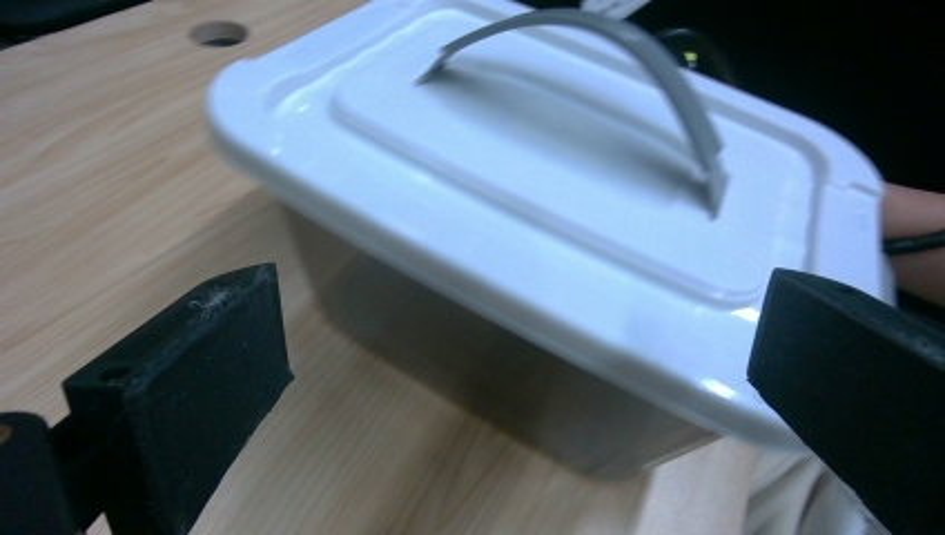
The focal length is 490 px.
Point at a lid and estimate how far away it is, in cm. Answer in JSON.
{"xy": [515, 170], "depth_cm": 17.5}
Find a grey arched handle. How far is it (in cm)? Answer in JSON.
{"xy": [620, 32], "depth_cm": 16.6}
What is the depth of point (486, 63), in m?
0.216
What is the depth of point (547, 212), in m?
0.165
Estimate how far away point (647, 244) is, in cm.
16.3
